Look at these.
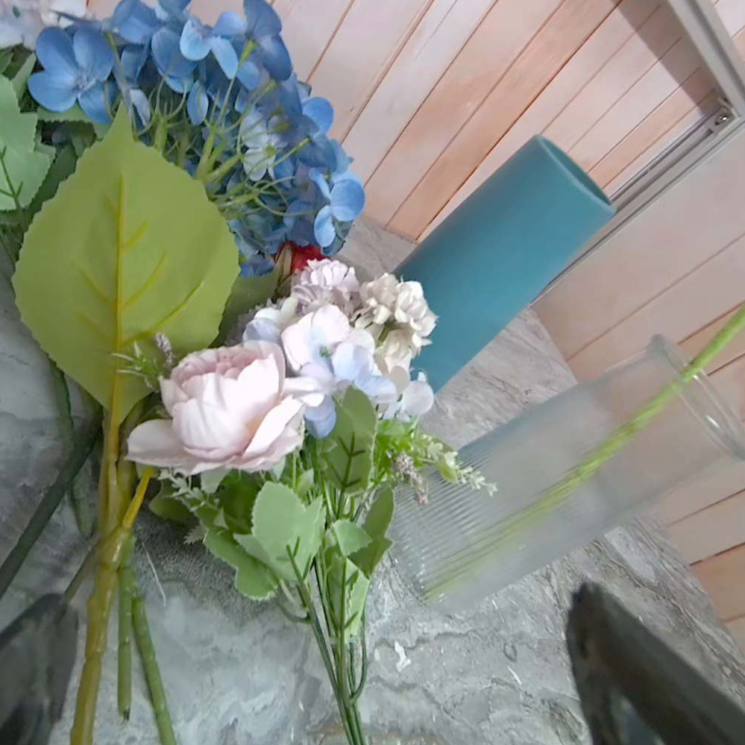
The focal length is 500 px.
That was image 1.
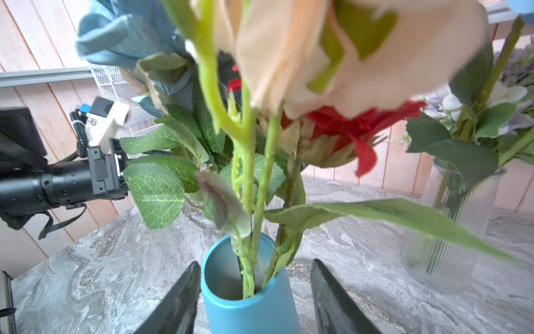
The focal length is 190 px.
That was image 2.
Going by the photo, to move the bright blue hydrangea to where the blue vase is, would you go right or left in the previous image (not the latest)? right
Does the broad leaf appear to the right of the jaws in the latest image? no
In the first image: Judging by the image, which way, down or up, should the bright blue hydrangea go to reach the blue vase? down
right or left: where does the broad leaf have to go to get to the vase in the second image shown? right
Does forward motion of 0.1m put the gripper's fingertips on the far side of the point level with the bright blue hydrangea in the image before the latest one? no
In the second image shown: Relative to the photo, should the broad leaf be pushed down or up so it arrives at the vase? down
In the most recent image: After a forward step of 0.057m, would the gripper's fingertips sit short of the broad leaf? no
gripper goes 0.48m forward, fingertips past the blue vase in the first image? yes
